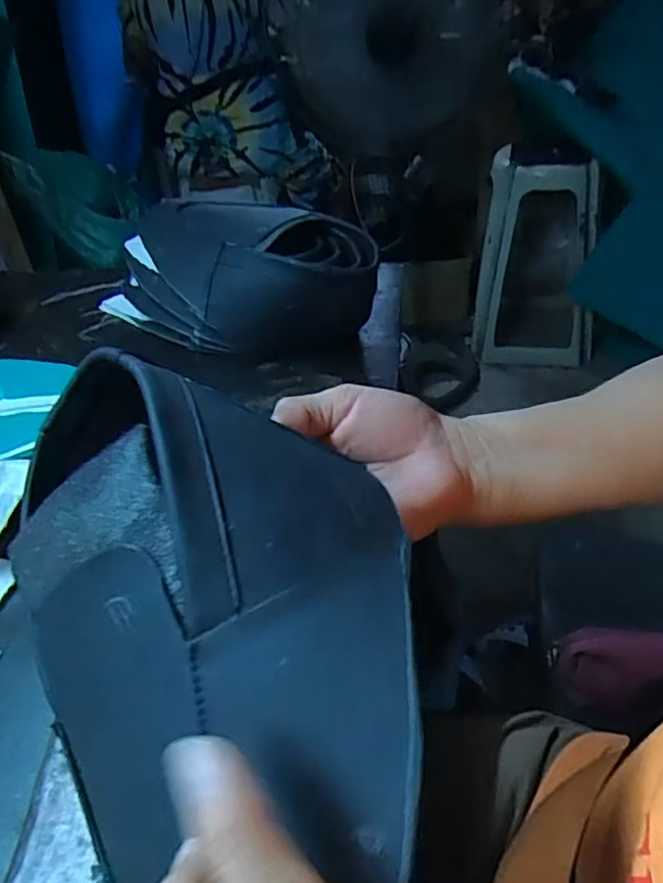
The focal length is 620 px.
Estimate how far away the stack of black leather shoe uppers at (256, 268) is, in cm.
64.3
